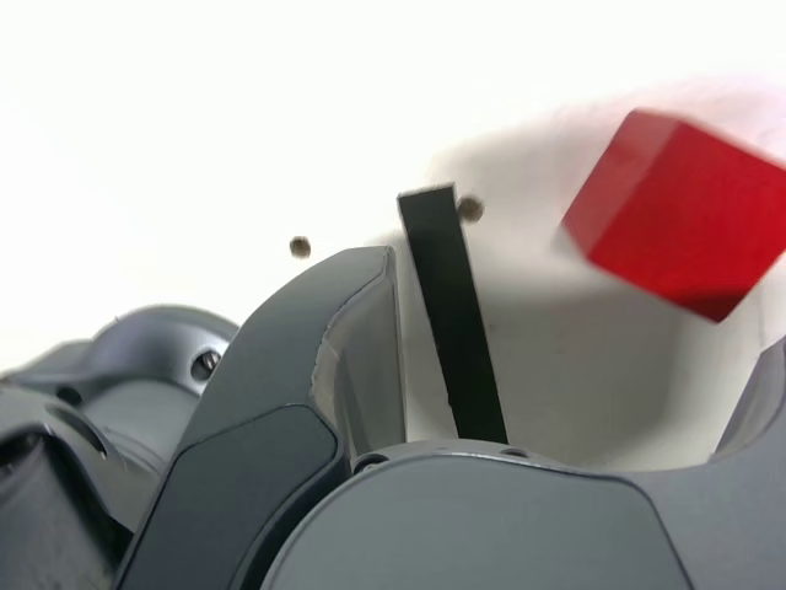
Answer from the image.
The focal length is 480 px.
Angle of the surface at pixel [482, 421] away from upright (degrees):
90 deg
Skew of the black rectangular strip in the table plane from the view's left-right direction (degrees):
75 deg
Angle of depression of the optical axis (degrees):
64 deg
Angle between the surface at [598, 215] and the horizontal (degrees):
89 deg
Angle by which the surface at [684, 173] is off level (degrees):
8 deg
